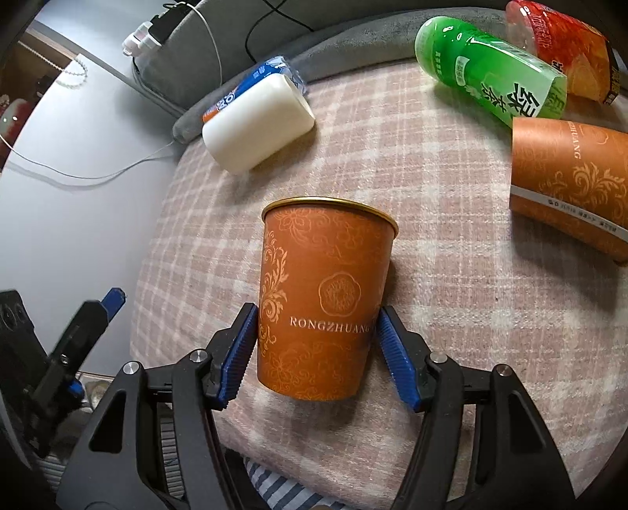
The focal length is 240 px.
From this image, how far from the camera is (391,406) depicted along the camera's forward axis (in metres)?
0.11

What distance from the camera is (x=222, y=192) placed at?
0.27 m

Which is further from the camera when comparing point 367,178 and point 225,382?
point 367,178

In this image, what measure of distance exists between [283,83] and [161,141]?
1.399 feet

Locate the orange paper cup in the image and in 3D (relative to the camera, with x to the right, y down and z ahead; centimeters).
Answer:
[328, 300], at (0.5, 2.1, 9.4)

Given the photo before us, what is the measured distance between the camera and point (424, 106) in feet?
0.54

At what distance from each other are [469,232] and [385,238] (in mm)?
61

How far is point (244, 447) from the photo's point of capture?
0.14 metres

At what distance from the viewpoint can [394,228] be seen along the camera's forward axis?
0.11 metres

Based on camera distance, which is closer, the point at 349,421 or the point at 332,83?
the point at 349,421

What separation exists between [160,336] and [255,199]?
216 mm

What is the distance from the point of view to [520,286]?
3.72 inches

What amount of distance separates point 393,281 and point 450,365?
7.3 centimetres

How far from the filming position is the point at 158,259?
0.32m

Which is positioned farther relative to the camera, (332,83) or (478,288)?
(332,83)

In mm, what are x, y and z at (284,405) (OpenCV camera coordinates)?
(-22, 111, 143)

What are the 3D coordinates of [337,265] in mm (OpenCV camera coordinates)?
(9, 7, 95)

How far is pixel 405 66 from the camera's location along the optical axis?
0.627 feet
